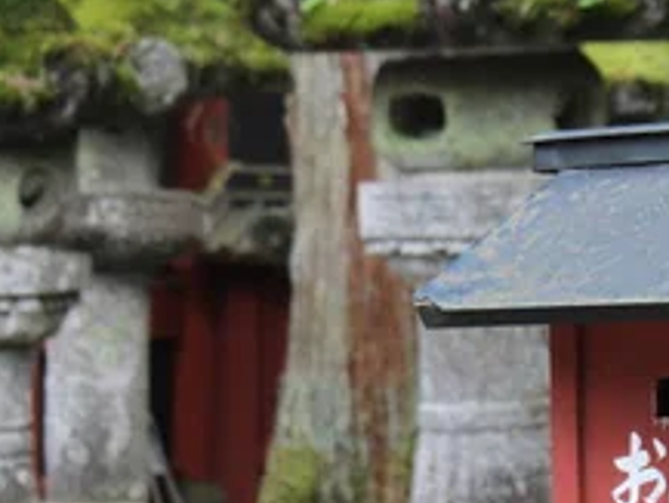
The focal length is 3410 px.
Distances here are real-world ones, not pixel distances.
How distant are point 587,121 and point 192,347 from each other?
658 cm

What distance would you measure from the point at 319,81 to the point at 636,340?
8.79m

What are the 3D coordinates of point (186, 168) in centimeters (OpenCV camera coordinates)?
(-75, -42, 1732)

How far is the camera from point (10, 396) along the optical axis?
34.9ft

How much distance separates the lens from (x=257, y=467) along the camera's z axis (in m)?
16.5

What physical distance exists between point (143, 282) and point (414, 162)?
2.48 meters

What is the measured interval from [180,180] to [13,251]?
6680 millimetres

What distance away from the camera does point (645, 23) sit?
979cm

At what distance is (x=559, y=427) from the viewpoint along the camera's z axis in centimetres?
579

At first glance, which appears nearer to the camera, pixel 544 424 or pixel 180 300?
pixel 544 424

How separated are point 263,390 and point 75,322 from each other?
430 cm

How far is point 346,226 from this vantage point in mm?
14303

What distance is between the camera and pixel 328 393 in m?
14.5

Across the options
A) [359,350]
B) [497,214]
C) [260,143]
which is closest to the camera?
[497,214]

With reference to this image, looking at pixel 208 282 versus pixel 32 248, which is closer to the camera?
pixel 32 248

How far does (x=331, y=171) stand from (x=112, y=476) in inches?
102

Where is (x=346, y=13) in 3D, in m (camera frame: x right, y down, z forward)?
(0.04, -0.69, 9.91)

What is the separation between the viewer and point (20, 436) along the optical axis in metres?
10.6

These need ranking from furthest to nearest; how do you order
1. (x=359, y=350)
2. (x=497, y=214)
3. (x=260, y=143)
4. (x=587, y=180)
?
(x=260, y=143), (x=359, y=350), (x=497, y=214), (x=587, y=180)

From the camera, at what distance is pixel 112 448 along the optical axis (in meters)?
12.1

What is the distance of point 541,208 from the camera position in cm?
583

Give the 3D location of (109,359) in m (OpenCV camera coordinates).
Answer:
(-0.81, 0.39, 12.29)
